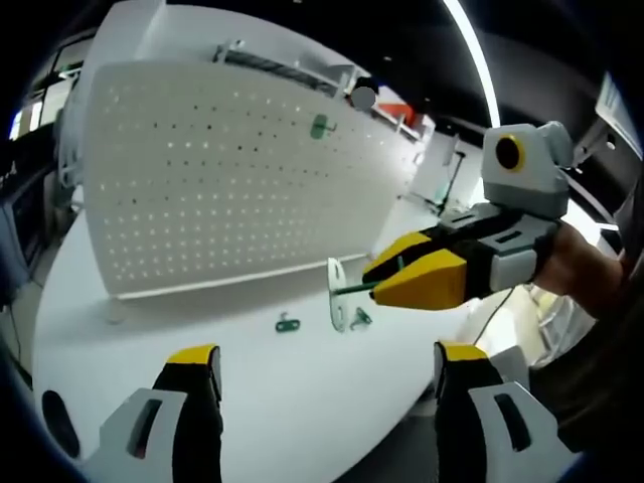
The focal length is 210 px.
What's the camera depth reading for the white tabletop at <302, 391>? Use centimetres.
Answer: 25.0 cm
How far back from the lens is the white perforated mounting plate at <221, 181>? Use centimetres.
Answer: 28.2 cm
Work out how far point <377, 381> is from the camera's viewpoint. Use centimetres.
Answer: 29.3 cm
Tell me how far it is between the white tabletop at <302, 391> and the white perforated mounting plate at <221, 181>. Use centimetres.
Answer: 32.6 cm
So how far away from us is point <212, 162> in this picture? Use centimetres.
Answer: 25.6 cm
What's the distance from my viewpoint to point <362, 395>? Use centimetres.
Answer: 26.5 cm
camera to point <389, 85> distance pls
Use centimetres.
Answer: 303.4 cm
